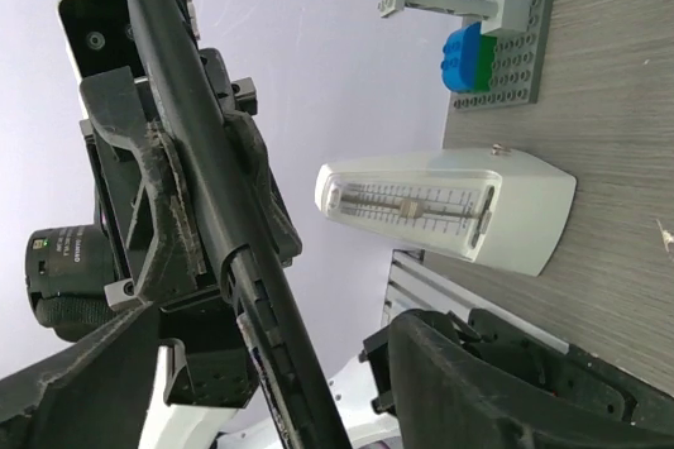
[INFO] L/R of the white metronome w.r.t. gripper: Right.
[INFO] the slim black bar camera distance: 124 mm.
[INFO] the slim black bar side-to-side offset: Left 9 mm.
